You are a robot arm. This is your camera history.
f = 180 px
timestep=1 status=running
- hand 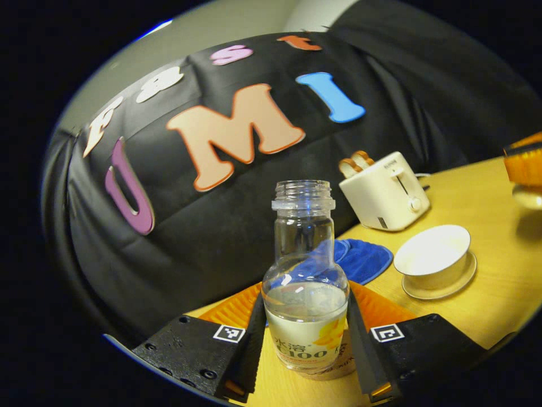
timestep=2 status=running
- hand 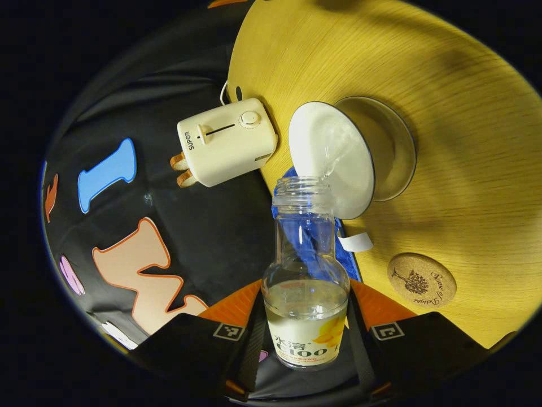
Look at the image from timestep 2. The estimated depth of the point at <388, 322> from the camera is 0.054 m.
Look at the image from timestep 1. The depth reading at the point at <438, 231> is 0.141 m.
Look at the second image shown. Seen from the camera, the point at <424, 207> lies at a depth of 0.113 m.
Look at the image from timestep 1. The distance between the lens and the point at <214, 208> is 0.513 m.
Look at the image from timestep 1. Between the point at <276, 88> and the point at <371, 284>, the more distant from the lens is the point at <276, 88>.
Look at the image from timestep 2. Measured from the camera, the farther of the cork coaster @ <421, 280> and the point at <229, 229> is the point at <229, 229>.
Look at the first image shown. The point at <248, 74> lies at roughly 0.532 m from the camera.
